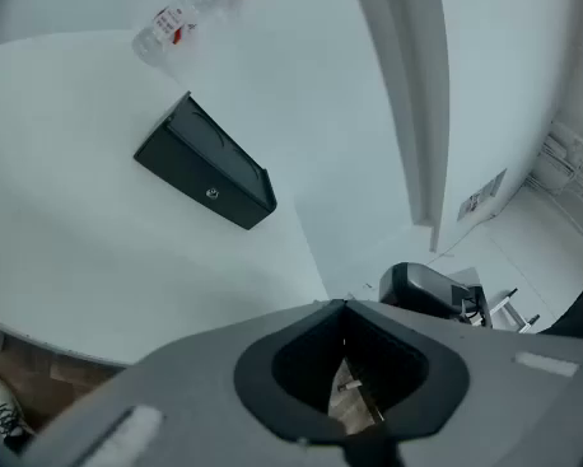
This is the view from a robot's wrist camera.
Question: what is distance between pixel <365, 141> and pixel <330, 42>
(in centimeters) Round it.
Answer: 40

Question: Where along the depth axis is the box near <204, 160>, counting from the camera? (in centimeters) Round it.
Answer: 27

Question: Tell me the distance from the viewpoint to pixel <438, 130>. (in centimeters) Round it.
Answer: 56

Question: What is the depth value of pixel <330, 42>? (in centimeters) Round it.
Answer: 39

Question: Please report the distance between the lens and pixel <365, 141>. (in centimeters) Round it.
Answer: 68

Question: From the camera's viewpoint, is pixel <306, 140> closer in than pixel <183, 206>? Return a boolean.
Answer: false

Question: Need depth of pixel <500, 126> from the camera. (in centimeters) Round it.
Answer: 51

